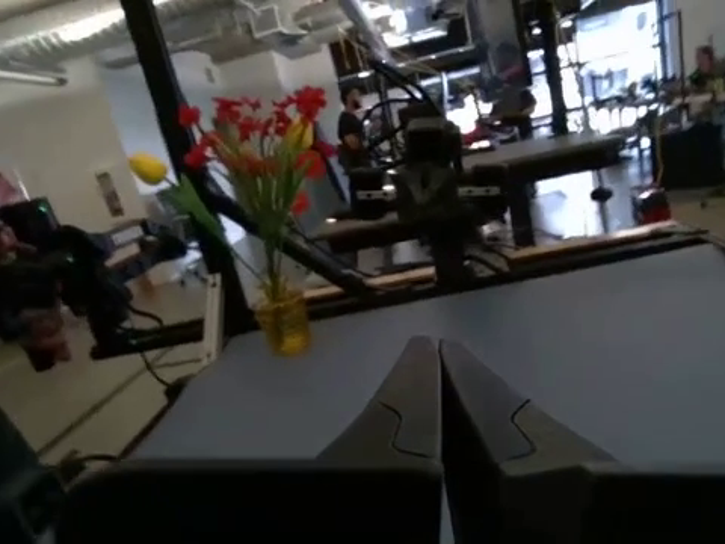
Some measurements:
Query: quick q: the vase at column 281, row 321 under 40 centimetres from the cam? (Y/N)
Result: N.
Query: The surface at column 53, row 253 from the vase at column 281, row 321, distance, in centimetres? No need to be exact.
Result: 38
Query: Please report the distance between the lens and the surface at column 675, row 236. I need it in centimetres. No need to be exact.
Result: 71
